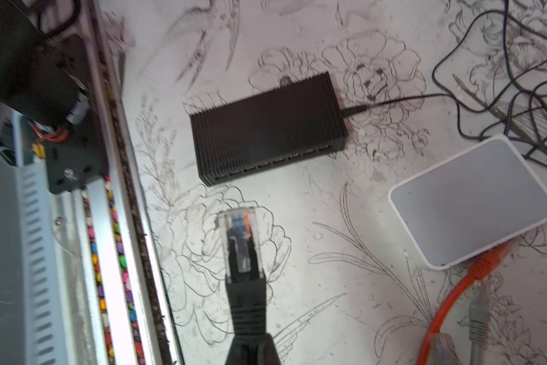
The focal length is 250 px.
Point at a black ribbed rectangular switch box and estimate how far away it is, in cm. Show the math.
Pixel: (285, 125)
Edge pixels: (195, 149), (339, 109)
Apparent size = √((339 − 195)² + (149 − 109)²) = 149 px
Actual size ≈ 13.7 cm
Distance = focal length × actual size / apparent size = 250 × 13.7 / 149 = 23.0 cm
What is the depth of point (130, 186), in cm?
28.3
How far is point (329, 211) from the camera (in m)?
0.235
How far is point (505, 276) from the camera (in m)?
0.200
